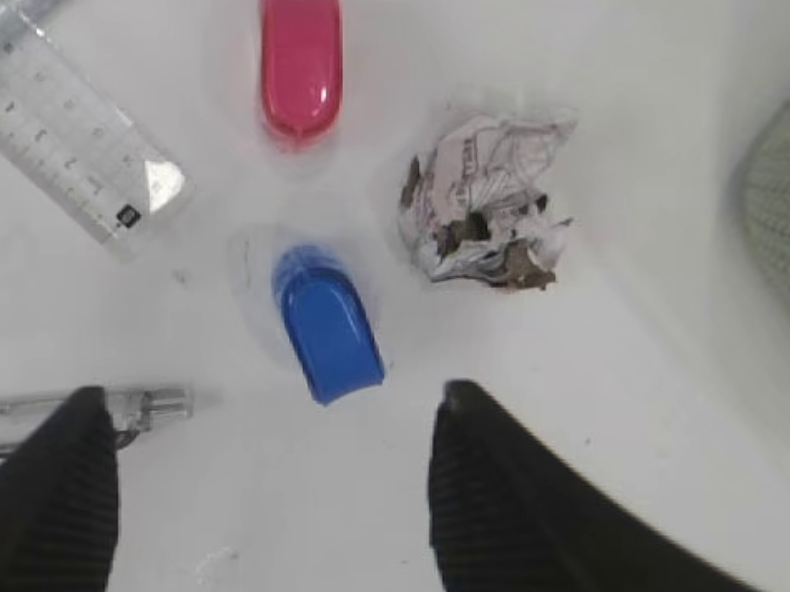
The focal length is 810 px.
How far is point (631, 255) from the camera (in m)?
0.229
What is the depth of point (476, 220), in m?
0.201
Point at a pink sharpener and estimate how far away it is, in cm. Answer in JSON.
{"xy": [298, 62], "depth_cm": 18.5}
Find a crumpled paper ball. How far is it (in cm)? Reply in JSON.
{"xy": [484, 197], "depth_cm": 19.3}
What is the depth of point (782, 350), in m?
0.234
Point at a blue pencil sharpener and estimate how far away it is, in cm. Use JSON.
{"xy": [326, 325], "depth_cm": 19.0}
